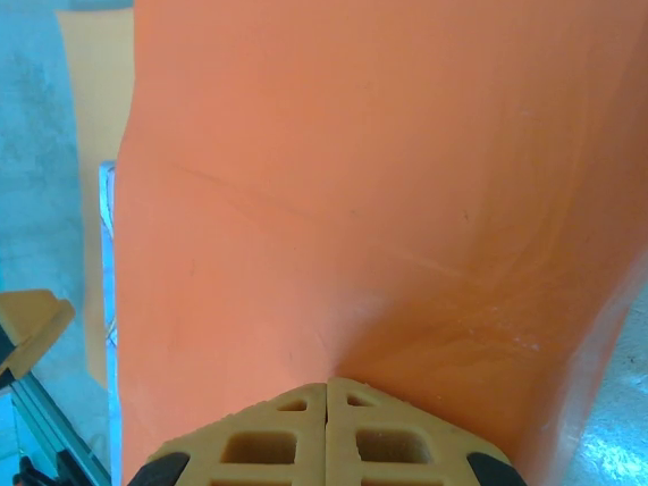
Let me know the depth of the spot at pixel column 268, row 291. Answer in inches.
Estimated at 4.1 inches.
Which is more close to camera, the spot at pixel column 45, row 319 or the spot at pixel column 427, row 150?
It looks like the spot at pixel column 427, row 150 is nearer.
Let me know the depth of the spot at pixel column 314, row 243. Answer in inches.
It's roughly 3.7 inches from the lens.
Can you tell me which is farther away, the spot at pixel column 361, row 426 or the spot at pixel column 245, row 10?
The spot at pixel column 245, row 10, I'd say.
How far into the scene is the spot at pixel column 341, row 176, counting from the camera (inches)?
Depth: 3.5 inches.
The spot at pixel column 245, row 10 to the spot at pixel column 341, row 176, how far (inches)?
Estimated: 1.9 inches.
Give me the direct distance from the spot at pixel column 314, row 243 to the spot at pixel column 268, row 291. Answer in inches.
Estimated: 0.8 inches.
